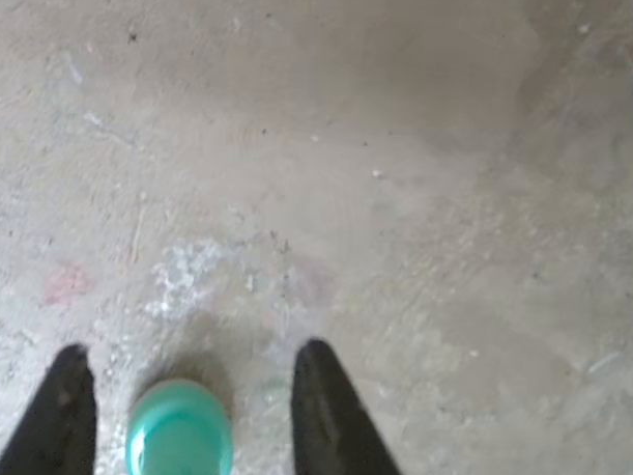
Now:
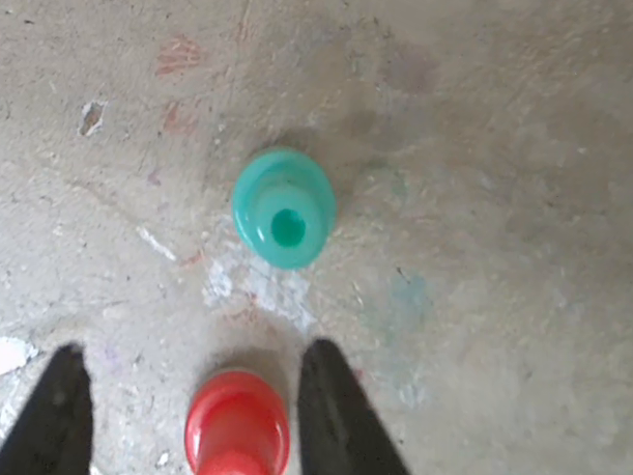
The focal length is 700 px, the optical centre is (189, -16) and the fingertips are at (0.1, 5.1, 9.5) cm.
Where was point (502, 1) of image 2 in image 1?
[399, 207]
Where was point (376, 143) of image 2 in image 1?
[274, 362]
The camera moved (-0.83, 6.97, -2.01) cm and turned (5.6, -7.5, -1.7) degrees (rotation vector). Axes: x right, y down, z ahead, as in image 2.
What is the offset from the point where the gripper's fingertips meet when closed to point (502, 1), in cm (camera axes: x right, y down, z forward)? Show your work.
Match in image 1: (399, 207)
Lens distortion: small
Corrected for the turn = (399, 207) rotated by (-5.6, 7.5, 1.7) degrees = (506, 307)
Parallax in y = 307 - 1 = 306 px
Pixels from centre = 307 - (-16) = 323 px
Depth = (focal length * move down - pixels from centre * move ahead) / parallax = (700 * 6.97 - 323 * (-2.01)) / 306 = (4879 - (-649.23)) / 306 = 5528.23 / 306 = 18.1 cm
Right of the camera = (x - centre x) * depth / focal length = (502 - 189) * 18.1 / 700 = 8.1 cm
Down from the camera = (y - centre y) * depth / focal length = (1 - (-16)) * 18.1 / 700 = 0.4 cm
Offset = (right, down, depth) - fingertips = (8.1, 0.4, 18.1) - (0.1, 5.1, 9.5) = (8.0, -4.7, 8.6) cm
Is that point where the fingertips would close? no
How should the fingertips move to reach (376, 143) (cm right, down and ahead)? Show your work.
Match in image 1: (274, 362)
Lens distortion: small
Corrected for the turn = (274, 362) rotated by (-5.6, 7.5, 1.7) degrees = (364, 471)
Parallax in y = 471 - 143 = 328 px
Pixels from centre = 471 - (-16) = 487 px
Depth = (focal length * move down - pixels from centre * move ahead) / parallax = (700 * 6.97 - 487 * (-2.01)) / 328 = (4879 - (-978.87)) / 328 = 5857.87 / 328 = 17.9 cm
Right of the camera ~ 4.8 cm
Down from the camera ~ 3.8 cm
Offset = (right, down, depth) - fingertips = (4.8, 3.8, 17.9) - (0.1, 5.1, 9.5) = (4.7, -1.3, 8.4) cm
Is that point where the fingertips would close? no
